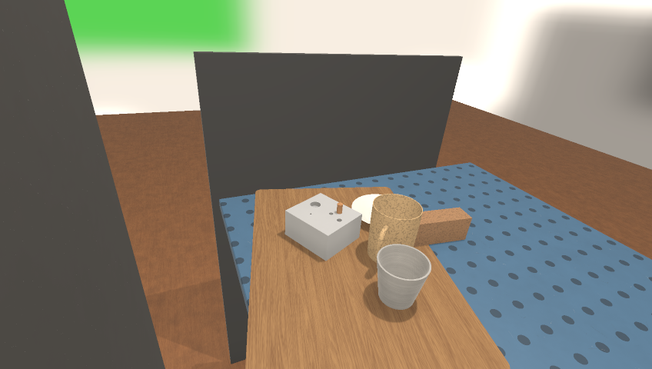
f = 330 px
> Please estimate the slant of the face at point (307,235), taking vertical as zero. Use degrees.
0
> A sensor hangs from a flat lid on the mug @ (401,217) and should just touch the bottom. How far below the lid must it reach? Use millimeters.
115
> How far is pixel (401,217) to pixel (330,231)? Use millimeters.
166
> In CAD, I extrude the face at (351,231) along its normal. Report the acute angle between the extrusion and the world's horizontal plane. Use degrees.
0
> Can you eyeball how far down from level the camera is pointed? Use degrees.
28
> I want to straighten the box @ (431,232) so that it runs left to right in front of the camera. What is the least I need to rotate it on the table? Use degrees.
16
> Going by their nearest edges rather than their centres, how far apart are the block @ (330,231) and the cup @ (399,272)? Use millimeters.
106
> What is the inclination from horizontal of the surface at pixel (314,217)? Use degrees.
0
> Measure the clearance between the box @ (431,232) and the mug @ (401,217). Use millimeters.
8
